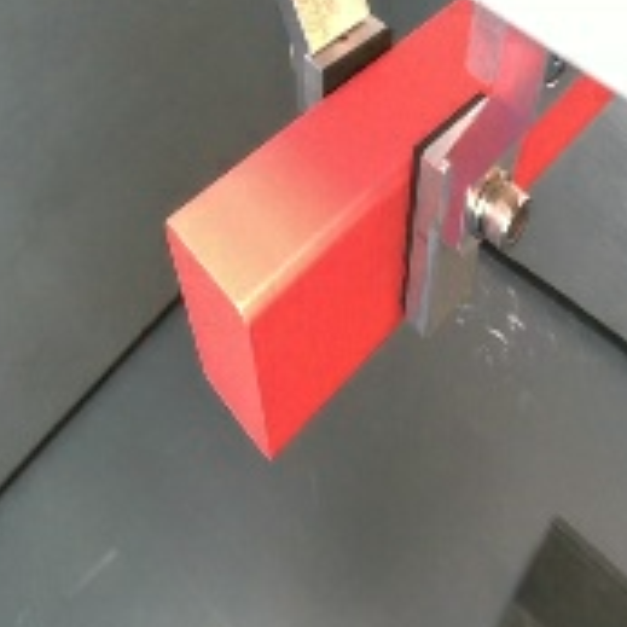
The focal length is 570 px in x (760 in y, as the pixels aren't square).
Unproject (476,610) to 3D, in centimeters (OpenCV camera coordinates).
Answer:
(8.5, 11.7, 28.4)

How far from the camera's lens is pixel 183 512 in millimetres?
320

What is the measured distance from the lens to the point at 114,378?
0.36m

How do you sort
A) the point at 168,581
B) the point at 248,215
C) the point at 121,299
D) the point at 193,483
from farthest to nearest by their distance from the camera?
the point at 121,299, the point at 193,483, the point at 168,581, the point at 248,215

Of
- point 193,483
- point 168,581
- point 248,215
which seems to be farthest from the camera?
point 193,483

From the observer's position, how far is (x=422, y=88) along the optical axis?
13.5 centimetres

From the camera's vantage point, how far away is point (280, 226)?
114 mm

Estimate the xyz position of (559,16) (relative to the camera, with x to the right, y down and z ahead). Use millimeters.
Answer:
(32, -29, 73)

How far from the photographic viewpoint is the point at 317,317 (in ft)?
0.39

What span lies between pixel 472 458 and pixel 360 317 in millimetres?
217

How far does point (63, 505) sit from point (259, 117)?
229 millimetres

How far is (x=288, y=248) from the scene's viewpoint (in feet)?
0.36

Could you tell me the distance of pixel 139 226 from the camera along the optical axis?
367 millimetres

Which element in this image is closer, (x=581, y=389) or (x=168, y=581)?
(x=168, y=581)

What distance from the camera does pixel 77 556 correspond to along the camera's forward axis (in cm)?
31.2

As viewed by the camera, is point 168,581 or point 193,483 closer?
point 168,581

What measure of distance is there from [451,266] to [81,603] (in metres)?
0.26

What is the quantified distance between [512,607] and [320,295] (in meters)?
0.22

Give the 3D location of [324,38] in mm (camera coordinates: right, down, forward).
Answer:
(3, -48, 137)

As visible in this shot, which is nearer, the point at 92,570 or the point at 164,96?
the point at 92,570

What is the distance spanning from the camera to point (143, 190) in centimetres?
36.7

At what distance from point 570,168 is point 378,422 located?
17.3cm

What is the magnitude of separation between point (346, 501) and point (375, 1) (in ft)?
0.90
